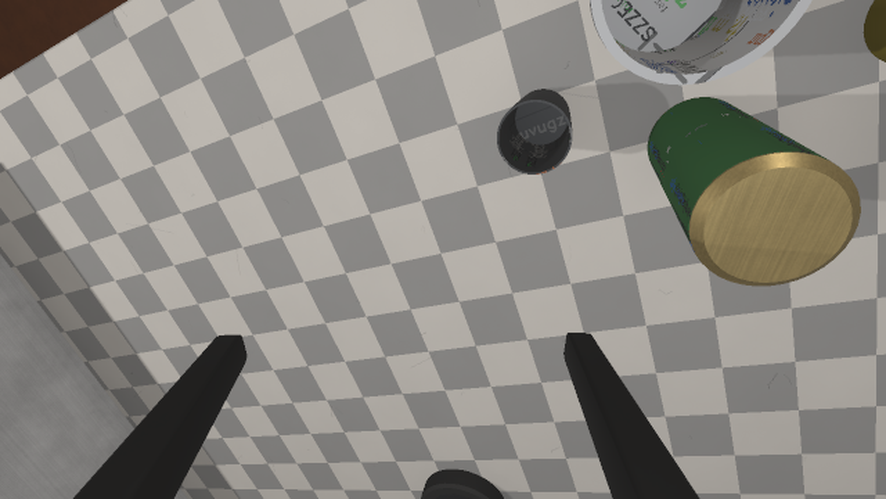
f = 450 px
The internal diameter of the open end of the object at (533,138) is 4 cm.
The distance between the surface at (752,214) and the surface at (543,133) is 15 cm.
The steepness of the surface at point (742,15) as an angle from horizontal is 88 degrees.
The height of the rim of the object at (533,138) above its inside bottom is 6 cm.
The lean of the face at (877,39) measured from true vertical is 0 degrees.
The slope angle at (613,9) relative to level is 0 degrees.
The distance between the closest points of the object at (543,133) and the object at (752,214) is 5 cm.
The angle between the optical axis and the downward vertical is 31 degrees.
